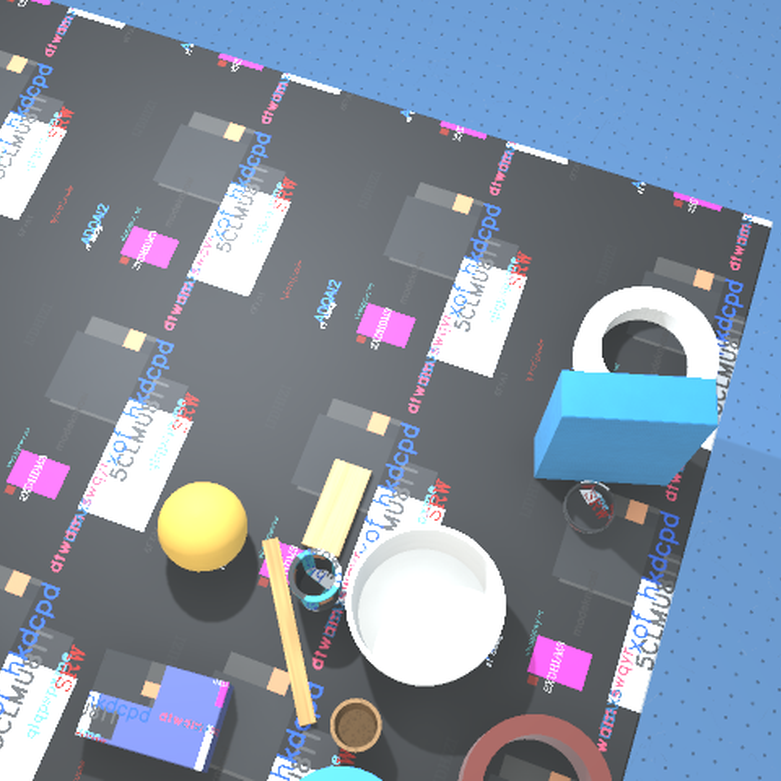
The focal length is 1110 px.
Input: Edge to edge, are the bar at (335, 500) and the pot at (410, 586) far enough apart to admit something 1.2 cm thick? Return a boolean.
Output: true
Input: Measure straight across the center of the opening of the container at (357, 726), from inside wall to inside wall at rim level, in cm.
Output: 3.1 cm
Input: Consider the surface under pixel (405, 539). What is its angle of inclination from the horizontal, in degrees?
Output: 85°
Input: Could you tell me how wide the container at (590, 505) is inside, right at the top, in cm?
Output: 3.8 cm
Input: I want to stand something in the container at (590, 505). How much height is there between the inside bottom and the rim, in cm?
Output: 1.4 cm
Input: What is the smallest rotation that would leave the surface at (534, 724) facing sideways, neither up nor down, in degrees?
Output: 90°
